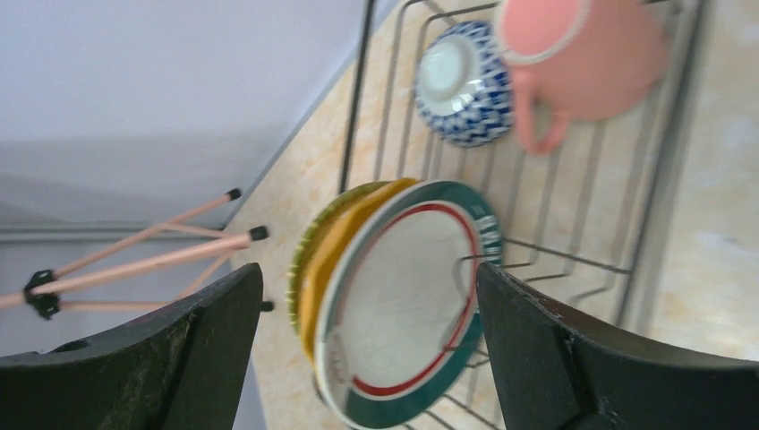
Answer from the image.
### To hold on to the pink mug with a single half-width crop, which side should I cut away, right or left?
left

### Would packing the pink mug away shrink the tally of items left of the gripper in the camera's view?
no

